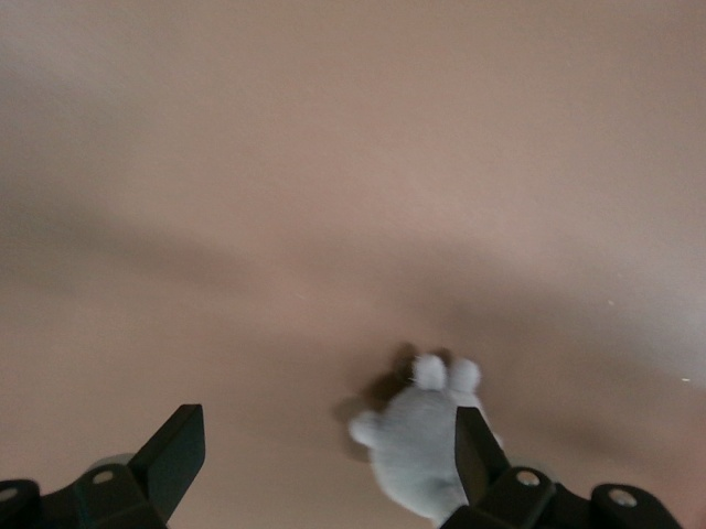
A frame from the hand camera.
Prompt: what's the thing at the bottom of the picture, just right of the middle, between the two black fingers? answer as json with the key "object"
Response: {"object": "light grey plush toy"}

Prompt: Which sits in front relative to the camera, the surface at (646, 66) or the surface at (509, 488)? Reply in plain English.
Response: In this photo, of the surface at (646, 66) and the surface at (509, 488), the one closer to the camera is the surface at (509, 488).

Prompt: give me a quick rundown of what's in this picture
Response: a fuzzy light grey plush toy is lying on a plain beige-pinkish surface, partly hidden behind one of the gripper's fingers. two black gripper fingers poke in from the bottom corners. the rest of the surface is mostly empty, with soft shadows and a few tiny specks.

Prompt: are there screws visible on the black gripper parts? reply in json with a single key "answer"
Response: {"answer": "yes"}

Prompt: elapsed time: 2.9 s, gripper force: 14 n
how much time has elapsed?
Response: the elapsed time is 2.9 s.

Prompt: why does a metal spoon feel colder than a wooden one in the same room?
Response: metal conducts heat away from your hand faster than wood does, so it feels colder even at the same temperature.

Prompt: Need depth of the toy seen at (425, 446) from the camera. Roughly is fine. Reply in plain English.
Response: The scene depth at the toy seen at (425, 446) is 269mm.

